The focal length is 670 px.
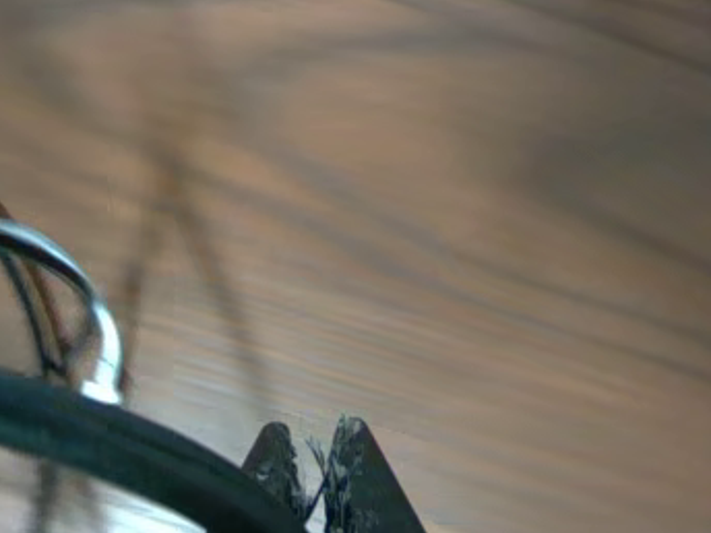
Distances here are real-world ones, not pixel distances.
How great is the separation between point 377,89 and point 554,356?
0.105m

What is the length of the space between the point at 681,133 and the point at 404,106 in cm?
8.9

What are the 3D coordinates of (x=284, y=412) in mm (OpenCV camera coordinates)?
(-24, 49, 225)

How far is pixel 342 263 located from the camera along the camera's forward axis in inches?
8.89

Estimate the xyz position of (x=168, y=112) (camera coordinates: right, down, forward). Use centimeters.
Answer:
(-6.6, -5.4, 23.1)

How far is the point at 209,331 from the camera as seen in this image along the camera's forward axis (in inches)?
8.94

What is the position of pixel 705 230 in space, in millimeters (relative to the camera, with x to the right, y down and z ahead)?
(110, -12, 220)

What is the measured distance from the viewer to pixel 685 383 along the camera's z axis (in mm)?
219

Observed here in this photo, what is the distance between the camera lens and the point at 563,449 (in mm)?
220

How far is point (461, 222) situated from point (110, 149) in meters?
0.125

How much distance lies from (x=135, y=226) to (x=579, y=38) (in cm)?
16.3

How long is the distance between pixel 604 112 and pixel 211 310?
0.477 ft

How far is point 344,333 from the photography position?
22.5 centimetres

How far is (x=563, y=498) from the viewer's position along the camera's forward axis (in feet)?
0.719

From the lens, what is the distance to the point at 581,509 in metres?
0.219

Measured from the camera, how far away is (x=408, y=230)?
225 mm

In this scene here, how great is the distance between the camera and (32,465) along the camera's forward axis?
22.8 centimetres
